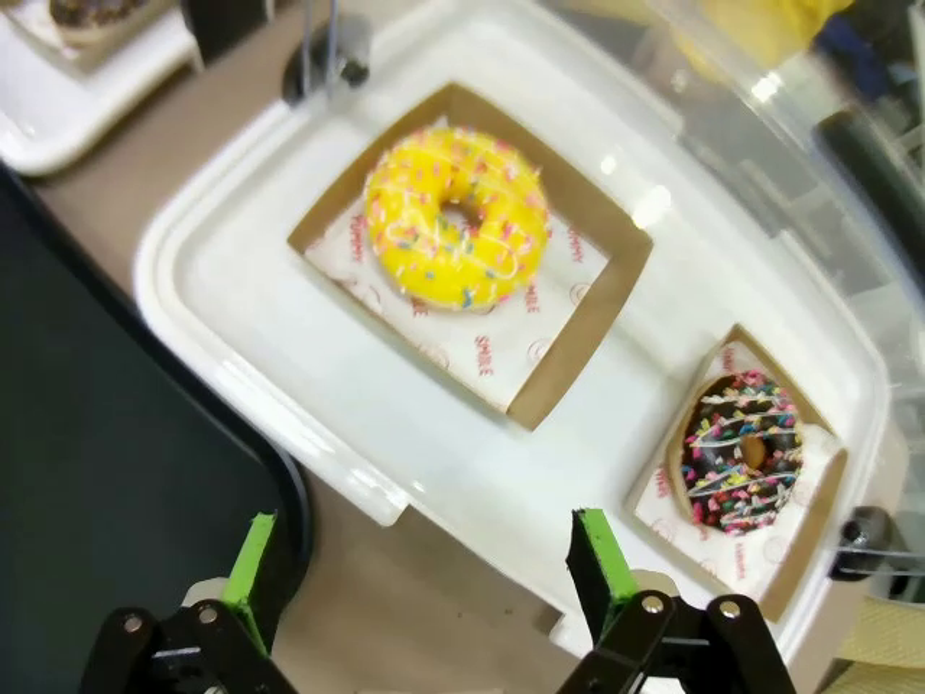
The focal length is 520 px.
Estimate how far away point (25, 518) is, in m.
0.195
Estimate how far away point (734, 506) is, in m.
0.245
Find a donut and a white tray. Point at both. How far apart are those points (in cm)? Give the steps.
Donut: at (451, 266), depth ≈ 23.1 cm
White tray: at (226, 292), depth ≈ 23.6 cm
Difference across the image ≈ 11.1 cm
Depth difference = 23.6 − 23.1 = 0.5 cm
Total distance = √(difference across the image² + depth difference²) = √(11.1² + 0.5²) = 11.1 cm
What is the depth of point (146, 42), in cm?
23.9
